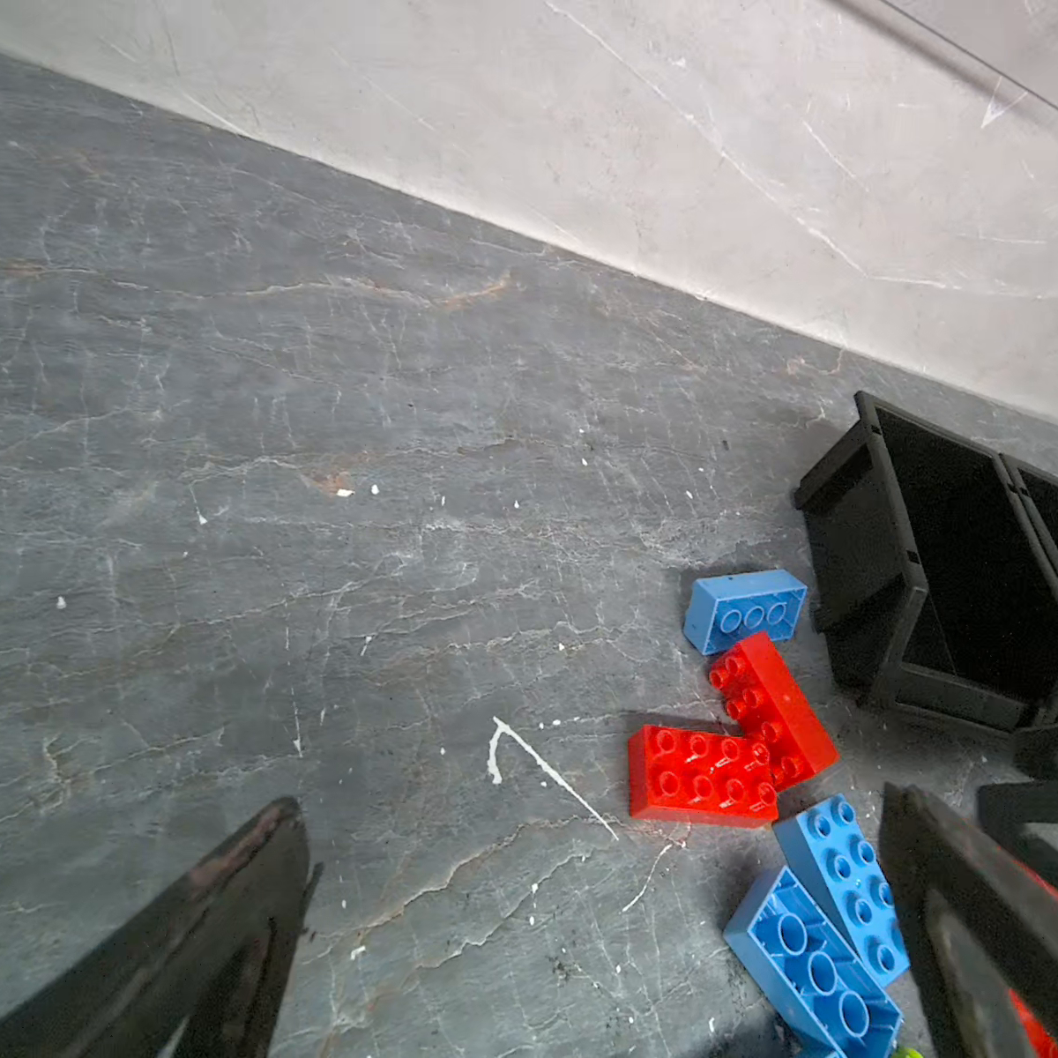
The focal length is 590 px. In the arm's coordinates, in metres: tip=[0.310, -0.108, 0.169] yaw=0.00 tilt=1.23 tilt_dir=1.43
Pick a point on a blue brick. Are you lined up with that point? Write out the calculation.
Blue brick: at (826, 997)
Where the gripper would land, going straight down: (435, 970)
Offset right in the picture ≈ 0.146 m
Offset up in the picture ≈ -0.006 m
Picture right, in the arm's axes = (cos(yaw), sin(yaw)) = (cos(0.00), sin(0.00)) = (1.000, 0.000)
Picture up, in the arm's axes = (-sin(yaw), cos(yaw)) = (0.000, 1.000)
Move = offset right × picture right + offset up × picture up = 0.146 × (1.000, 0.000) + (-0.006) × (0.000, 1.000) = (0.146, -0.006) m
Target = tip + move = (0.310, -0.108) + (0.146, -0.006) = (0.456, -0.114) m
Distance to move = √(0.146² + (-0.006)²) = 0.146 m
Lined up (within 0.02 m)? 0.146 ≥ 0.02, so no
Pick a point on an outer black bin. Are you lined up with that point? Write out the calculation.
Outer black bin: at (949, 619)
Where the gripper would land, going straight down: (435, 970)
Offset right in the picture ≈ 0.309 m
Offset up in the picture ≈ 0.186 m
Picture right, in the arm's axes = (cos(yaw), sin(yaw)) = (cos(0.00), sin(0.00)) = (1.000, 0.000)
Picture up, in the arm's axes = (-sin(yaw), cos(yaw)) = (0.000, 1.000)
Move = offset right × picture right + offset up × picture up = 0.309 × (1.000, 0.000) + 0.186 × (0.000, 1.000) = (0.309, 0.186) m
Target = tip + move = (0.310, -0.108) + (0.309, 0.186) = (0.619, 0.078) m
Distance to move = √(0.309² + 0.186²) = 0.361 m
Lined up (within 0.02 m)? 0.361 ≥ 0.02, so no
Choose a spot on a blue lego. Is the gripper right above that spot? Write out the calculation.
Blue lego: at (831, 857)
Where the gripper would land, going straight down: (435, 970)
Offset right in the picture ≈ 0.162 m
Offset up in the picture ≈ 0.040 m
Picture right, in the arm's axes = (cos(yaw), sin(yaw)) = (cos(0.00), sin(0.00)) = (1.000, 0.000)
Picture up, in the arm's axes = (-sin(yaw), cos(yaw)) = (0.000, 1.000)
Move = offset right × picture right + offset up × picture up = 0.162 × (1.000, 0.000) + 0.040 × (0.000, 1.000) = (0.162, 0.040) m
Target = tip + move = (0.310, -0.108) + (0.162, 0.040) = (0.472, -0.068) m
Distance to move = √(0.162² + 0.040²) = 0.167 m
Lined up (within 0.02 m)? 0.167 ≥ 0.02, so no
